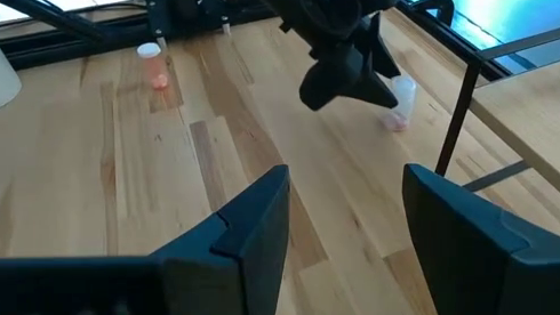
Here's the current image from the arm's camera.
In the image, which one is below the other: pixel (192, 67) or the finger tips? The finger tips.
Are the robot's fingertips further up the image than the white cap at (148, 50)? No.
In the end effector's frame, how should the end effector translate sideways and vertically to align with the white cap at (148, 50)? 23.1 cm left and 3.4 cm down.
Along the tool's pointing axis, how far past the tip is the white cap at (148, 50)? 38.1 cm.
